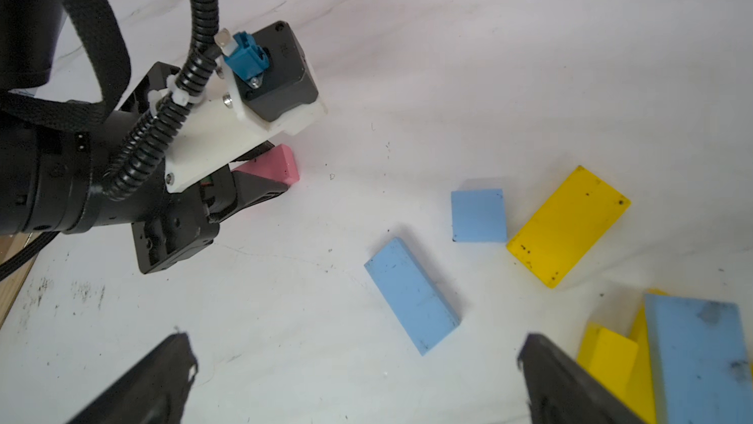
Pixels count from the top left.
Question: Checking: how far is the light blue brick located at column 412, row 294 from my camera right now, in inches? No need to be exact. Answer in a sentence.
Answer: In this image, the depth of the light blue brick located at column 412, row 294 is roughly 8 inches.

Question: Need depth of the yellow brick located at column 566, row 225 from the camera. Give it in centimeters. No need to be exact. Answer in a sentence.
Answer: The distance between the lens and the yellow brick located at column 566, row 225 is 19 centimeters.

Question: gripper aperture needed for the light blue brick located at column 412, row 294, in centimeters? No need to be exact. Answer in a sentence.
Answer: The true width of the light blue brick located at column 412, row 294 is 3 centimeters.

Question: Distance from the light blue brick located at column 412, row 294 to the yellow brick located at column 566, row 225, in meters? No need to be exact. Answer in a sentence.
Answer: The yellow brick located at column 566, row 225 and the light blue brick located at column 412, row 294 sit about 0.10 meters from each other.

